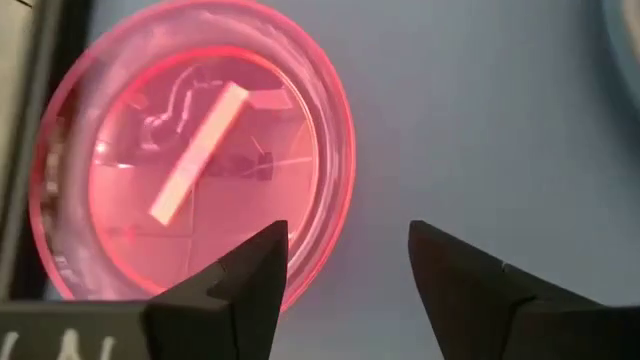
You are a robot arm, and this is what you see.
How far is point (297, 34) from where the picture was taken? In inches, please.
Roughly 5.3 inches.
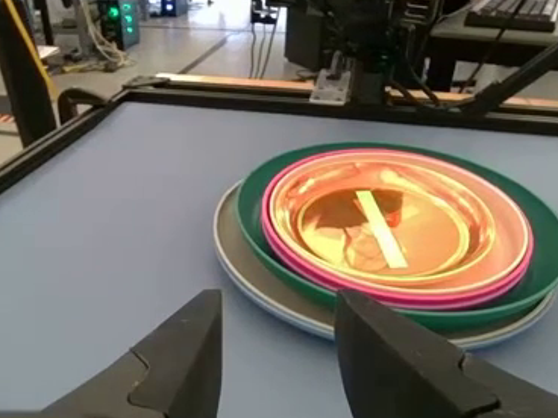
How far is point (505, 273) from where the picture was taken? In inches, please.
Roughly 12.9 inches.
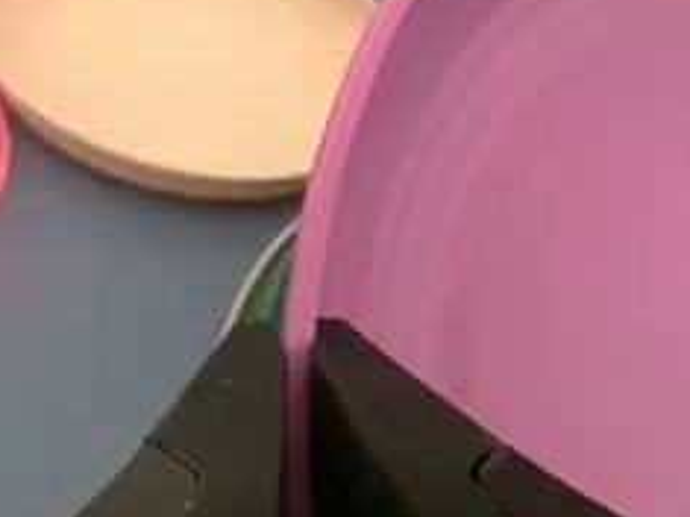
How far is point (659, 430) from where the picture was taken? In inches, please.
Roughly 5.5 inches.
